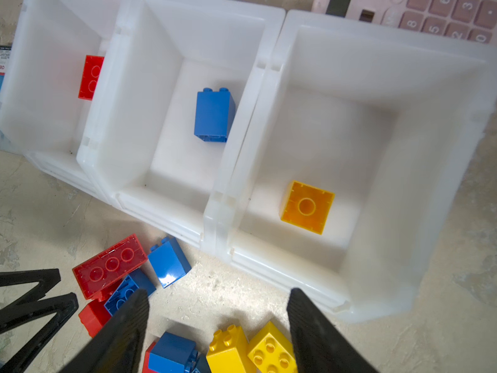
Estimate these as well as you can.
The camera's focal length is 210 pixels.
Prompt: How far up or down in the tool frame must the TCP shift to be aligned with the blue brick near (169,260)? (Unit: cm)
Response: 8 cm down

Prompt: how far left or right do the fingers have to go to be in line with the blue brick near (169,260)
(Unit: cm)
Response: 5 cm left

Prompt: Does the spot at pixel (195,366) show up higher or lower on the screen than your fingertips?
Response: lower

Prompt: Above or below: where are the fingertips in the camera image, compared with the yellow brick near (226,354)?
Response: above

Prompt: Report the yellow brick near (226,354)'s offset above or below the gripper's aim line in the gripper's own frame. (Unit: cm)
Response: 13 cm down

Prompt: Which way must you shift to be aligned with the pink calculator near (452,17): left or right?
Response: right

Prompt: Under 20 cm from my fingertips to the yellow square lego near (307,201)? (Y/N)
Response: Y

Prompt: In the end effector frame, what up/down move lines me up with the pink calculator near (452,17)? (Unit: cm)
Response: 12 cm up

